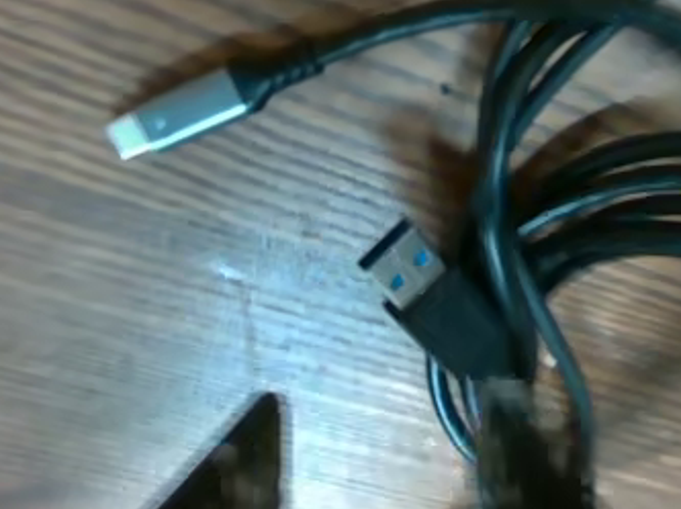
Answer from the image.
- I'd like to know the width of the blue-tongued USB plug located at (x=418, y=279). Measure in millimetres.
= 17
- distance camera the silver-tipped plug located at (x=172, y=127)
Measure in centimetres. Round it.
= 13
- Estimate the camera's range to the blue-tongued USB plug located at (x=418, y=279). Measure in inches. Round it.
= 5
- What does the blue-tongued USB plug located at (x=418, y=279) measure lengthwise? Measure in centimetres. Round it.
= 4
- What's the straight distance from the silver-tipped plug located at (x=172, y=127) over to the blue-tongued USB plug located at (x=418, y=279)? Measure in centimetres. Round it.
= 6
